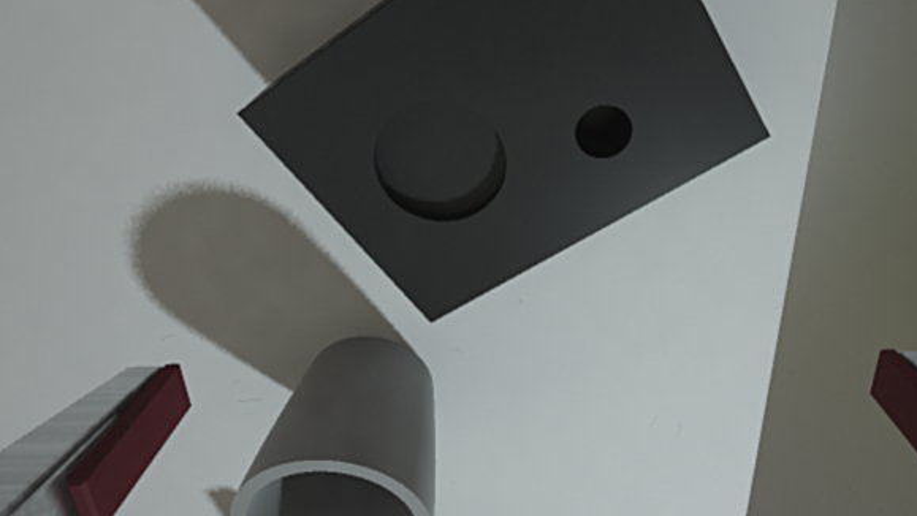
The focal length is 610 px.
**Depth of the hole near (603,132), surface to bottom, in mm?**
15

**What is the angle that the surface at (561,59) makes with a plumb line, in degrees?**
90

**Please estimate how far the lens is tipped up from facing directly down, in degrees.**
34

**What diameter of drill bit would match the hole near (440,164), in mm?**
37

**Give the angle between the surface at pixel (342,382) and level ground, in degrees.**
83

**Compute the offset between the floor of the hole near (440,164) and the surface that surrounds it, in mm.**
5

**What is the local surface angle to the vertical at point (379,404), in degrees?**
6

